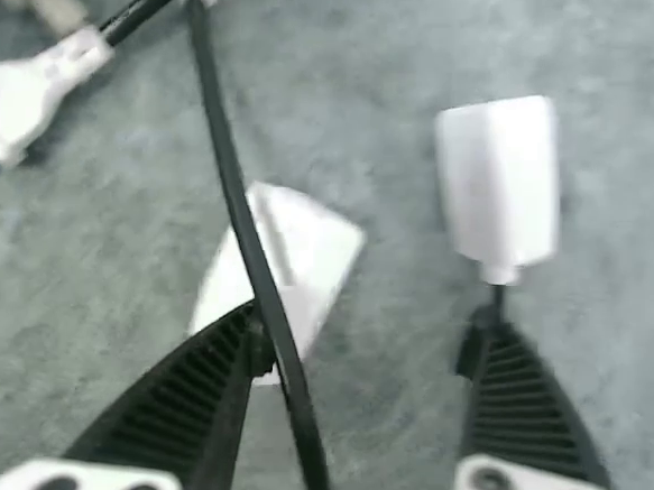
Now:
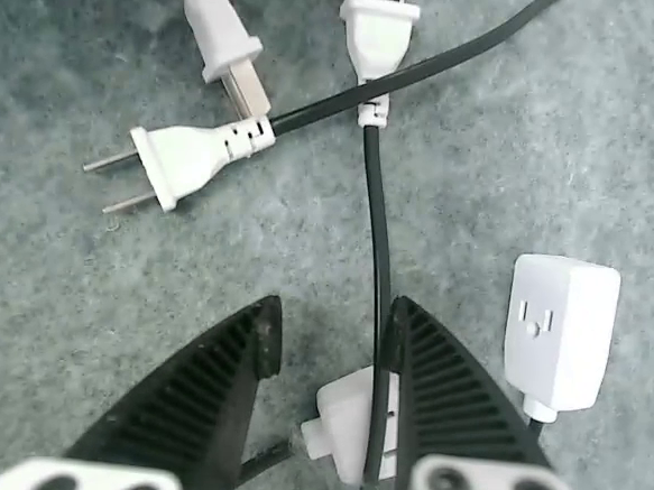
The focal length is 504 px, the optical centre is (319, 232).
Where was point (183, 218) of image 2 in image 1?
[41, 171]
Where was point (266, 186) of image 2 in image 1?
[125, 113]
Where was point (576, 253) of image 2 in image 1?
[509, 99]
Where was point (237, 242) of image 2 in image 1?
[111, 182]
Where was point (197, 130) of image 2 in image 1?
[13, 65]
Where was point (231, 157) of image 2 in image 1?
[63, 86]
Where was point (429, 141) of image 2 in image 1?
[305, 14]
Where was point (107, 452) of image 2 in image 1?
on the gripper
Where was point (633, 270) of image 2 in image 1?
[584, 99]
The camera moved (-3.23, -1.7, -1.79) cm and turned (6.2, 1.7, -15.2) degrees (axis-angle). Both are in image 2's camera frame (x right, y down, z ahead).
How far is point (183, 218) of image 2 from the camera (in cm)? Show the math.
Same point in image 1: (41, 171)
Lens distortion: small
Corrected for the turn = (41, 171) rotated by (-6.2, -1.7, 15.2) degrees = (44, 152)
Parallax in x = 44 - 183 = -139 px
Pixels from centre = 44 - 319 = -275 px
Depth = (focal length * move right - pixels from centre * move ahead) / parallax = (504 * (-3.23) - (-275) * (-1.79)) / (-139) = (-1627.92 - 492.25) / (-139) = -2120.17 / (-139) = 15.3 cm
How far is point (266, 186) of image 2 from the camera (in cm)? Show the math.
Same point in image 1: (125, 113)
Lens distortion: small
Corrected for the turn = (125, 113) rotated by (-6.2, -1.7, 15.2) degrees = (143, 120)
Parallax in x = 143 - 266 = -123 px
Pixels from centre = 143 - 319 = -176 px
Depth = (focal length * move right - pixels from centre * move ahead) / parallax = (504 * (-3.23) - (-176) * (-1.79)) / (-123) = (-1627.92 - 315.04) / (-123) = -1942.96 / (-123) = 15.8 cm
